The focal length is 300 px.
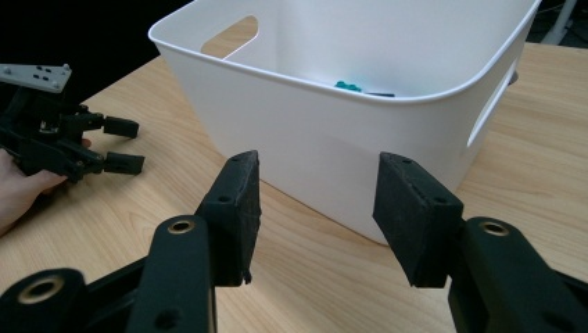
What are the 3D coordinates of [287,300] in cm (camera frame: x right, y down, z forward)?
(-0.4, 10.1, 22.6)

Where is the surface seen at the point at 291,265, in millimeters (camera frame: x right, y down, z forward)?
(-1, 80, 244)

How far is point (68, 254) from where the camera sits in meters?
0.300

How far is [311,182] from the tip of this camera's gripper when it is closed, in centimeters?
11.5

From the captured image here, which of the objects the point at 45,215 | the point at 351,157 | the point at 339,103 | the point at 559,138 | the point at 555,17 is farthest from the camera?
the point at 555,17

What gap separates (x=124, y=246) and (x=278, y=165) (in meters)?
0.178

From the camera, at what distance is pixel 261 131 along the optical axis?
0.719ft

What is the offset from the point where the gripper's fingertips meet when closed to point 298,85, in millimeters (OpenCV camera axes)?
(-6, -47, 39)

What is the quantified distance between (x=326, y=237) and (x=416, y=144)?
13.7 cm

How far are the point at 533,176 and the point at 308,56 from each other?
0.265m

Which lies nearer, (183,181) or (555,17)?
(183,181)

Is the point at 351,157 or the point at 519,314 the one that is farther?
the point at 351,157

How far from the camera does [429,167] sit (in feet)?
0.497

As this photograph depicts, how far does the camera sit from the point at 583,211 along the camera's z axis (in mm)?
225

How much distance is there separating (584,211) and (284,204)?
234 millimetres

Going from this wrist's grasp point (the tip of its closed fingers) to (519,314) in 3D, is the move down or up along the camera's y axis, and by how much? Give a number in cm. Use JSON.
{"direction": "down", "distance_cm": 1.7}

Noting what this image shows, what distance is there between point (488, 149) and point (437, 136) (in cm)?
18.5

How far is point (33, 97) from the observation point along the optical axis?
28.9 centimetres

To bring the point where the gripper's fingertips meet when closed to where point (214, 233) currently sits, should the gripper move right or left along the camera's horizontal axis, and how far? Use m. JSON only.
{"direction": "left", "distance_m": 0.029}

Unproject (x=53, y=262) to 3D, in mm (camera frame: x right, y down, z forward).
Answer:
(-239, 96, 298)

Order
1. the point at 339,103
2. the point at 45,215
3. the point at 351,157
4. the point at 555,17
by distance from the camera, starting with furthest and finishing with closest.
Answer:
1. the point at 555,17
2. the point at 45,215
3. the point at 351,157
4. the point at 339,103

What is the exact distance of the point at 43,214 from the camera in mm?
350

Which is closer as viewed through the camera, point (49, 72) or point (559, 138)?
point (559, 138)

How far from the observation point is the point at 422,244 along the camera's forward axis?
0.075m

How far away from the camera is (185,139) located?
390mm

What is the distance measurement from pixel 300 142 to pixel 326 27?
0.201 meters

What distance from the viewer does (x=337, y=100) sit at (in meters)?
0.142
